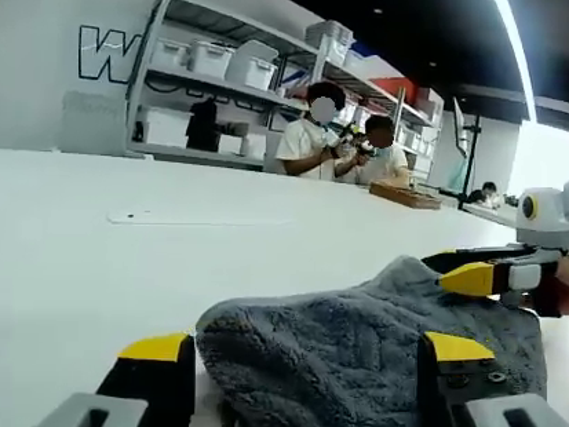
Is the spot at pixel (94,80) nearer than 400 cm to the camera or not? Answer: Yes
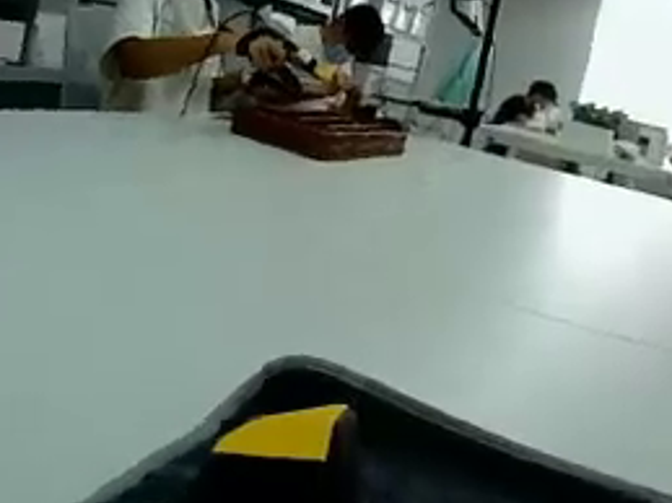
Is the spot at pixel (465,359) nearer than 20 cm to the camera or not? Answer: No
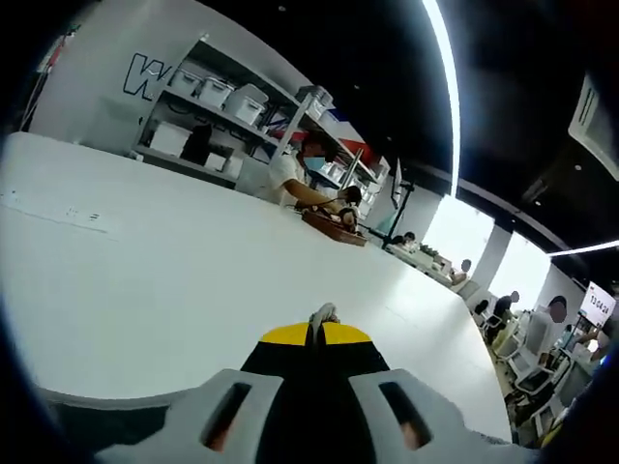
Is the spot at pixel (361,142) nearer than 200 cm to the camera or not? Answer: No
